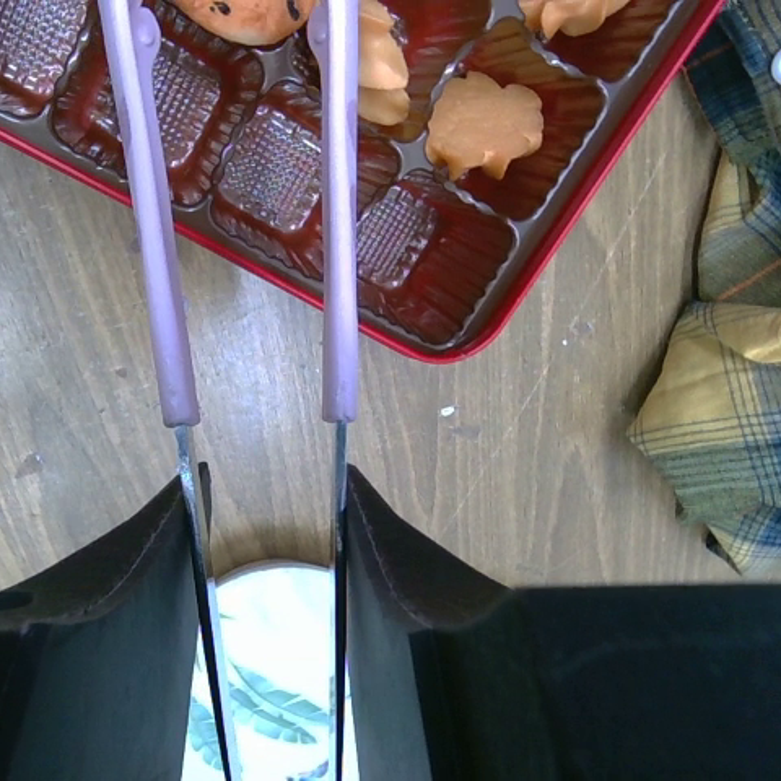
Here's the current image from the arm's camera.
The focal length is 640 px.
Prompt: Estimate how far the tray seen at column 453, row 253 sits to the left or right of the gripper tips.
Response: 5.9 centimetres right.

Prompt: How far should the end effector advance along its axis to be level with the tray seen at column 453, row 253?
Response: Around 9.3 centimetres.

